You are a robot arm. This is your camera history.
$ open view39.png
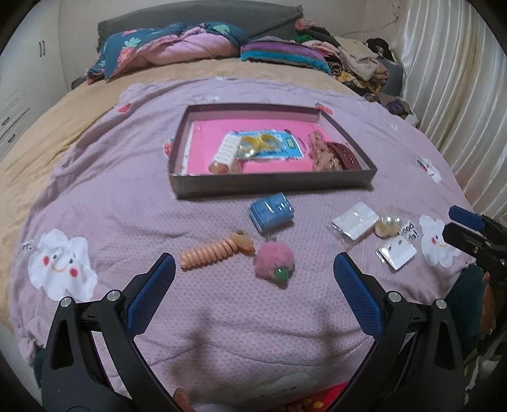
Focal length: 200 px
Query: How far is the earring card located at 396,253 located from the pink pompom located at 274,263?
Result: about 17.4 cm
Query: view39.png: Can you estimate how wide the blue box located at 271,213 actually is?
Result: about 4.6 cm
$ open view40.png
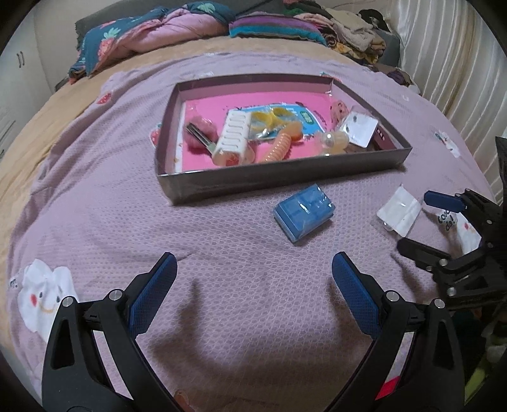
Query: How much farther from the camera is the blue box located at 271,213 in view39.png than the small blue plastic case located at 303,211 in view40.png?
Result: 6.2 cm
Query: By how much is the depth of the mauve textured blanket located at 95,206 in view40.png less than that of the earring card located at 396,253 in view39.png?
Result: 3.5 cm
